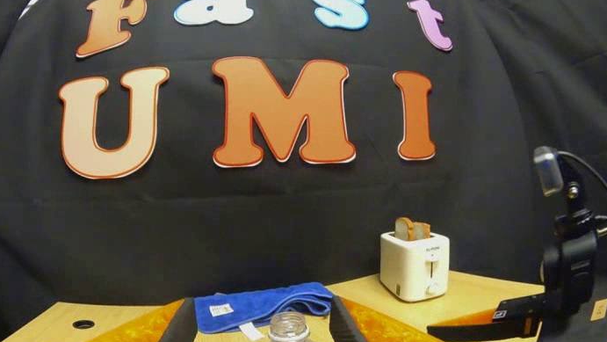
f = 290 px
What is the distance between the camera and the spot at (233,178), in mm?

The depth is 603 millimetres.

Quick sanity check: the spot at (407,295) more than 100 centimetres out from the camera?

no

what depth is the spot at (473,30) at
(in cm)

The depth is 71.6 centimetres.

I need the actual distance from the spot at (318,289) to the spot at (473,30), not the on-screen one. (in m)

I'd say 1.020 metres.

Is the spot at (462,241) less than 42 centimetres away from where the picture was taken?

no

